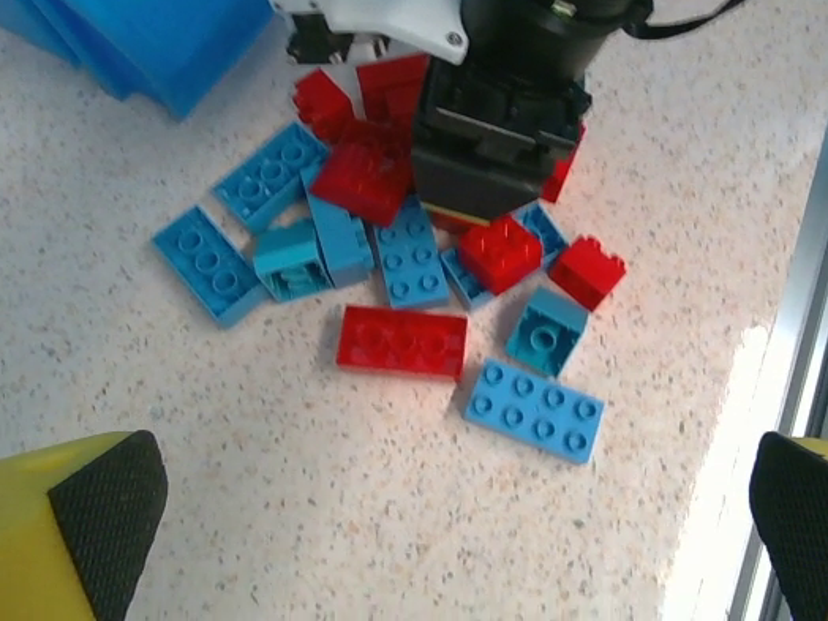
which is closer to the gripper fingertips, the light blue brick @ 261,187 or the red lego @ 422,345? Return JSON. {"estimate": "red lego"}
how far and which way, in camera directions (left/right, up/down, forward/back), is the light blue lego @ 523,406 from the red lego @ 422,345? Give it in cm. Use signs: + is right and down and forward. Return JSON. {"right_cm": 5.0, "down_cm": 2.9, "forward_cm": -0.8}
